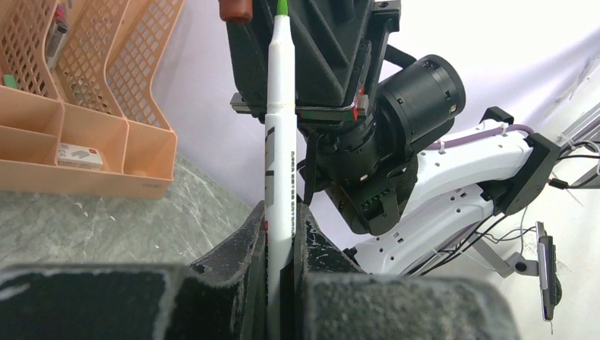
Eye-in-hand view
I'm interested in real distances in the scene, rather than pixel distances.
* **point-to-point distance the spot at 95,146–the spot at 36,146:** 8.2 centimeters
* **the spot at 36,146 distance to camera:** 36.1 centimeters
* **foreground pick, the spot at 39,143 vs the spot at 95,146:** the spot at 39,143
